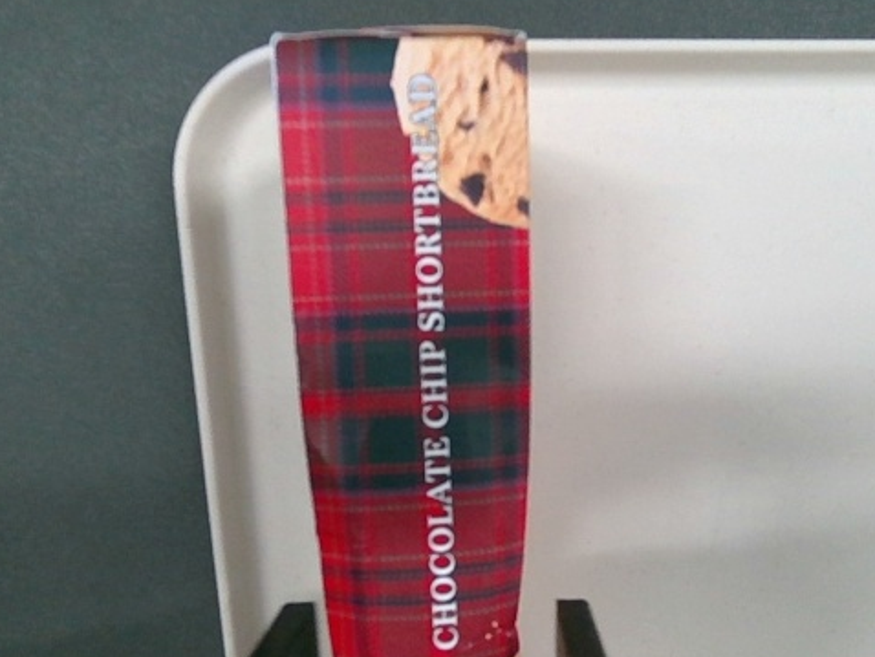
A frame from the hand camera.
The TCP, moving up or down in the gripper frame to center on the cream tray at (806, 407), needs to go 39 mm up.
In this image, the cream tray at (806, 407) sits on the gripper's right.
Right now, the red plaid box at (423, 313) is 80 mm from the gripper tips.
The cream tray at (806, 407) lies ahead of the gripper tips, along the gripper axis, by 60 mm.
